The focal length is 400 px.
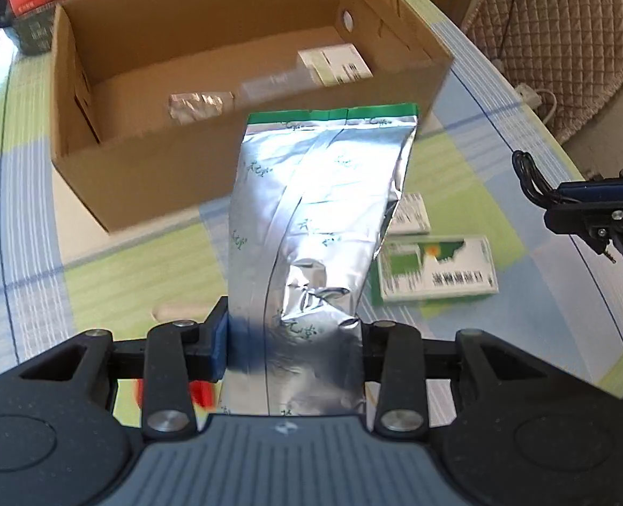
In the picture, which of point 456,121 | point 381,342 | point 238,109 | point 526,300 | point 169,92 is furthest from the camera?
point 456,121

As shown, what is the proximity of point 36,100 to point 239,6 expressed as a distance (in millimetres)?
282

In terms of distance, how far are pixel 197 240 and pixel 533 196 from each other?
28.0cm

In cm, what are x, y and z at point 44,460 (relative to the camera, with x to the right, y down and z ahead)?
(-3.9, 3.3, 4.5)

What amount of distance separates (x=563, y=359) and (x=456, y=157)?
255mm

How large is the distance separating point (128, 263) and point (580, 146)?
1.034m

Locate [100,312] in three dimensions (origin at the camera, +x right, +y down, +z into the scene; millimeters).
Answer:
(-186, 58, 320)

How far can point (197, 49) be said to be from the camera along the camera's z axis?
428 mm

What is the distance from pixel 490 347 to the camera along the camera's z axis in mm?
91

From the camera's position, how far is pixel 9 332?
296 mm

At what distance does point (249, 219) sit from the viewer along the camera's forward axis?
0.124m

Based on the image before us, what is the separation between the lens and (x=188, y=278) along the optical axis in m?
0.344

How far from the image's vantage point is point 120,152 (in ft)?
0.811

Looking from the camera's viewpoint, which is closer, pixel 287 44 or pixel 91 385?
pixel 91 385

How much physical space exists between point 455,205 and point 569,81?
0.630 metres

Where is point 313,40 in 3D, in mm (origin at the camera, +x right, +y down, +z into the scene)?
(6, -270, 462)

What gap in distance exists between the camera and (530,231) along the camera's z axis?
400 millimetres

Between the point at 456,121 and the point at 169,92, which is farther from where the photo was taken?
the point at 456,121

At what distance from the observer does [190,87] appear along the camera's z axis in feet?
1.359

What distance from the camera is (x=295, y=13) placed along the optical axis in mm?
432

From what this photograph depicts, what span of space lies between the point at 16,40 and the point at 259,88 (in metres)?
0.367

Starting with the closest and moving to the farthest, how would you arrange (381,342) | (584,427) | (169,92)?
(584,427) < (381,342) < (169,92)

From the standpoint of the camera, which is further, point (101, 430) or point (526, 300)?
point (526, 300)
